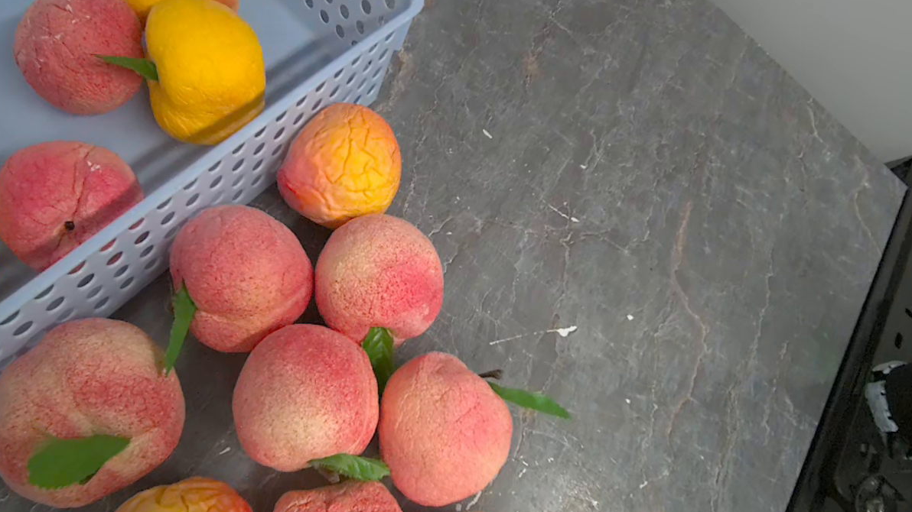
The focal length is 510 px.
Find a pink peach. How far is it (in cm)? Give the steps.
Position in the image: (85, 387)
Opposite edges: (36, 346), (127, 485)
Apparent size = √((127 − 36)² + (485 − 346)²) = 166 px
Actual size ≈ 6.6 cm
Distance from the camera = focal length × actual size / apparent size = 510 × 6.6 / 166 = 20.3 cm
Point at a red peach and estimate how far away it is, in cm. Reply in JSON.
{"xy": [65, 183], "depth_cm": 23.6}
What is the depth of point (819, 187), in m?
0.481
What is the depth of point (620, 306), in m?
0.371
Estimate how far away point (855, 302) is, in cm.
44.2
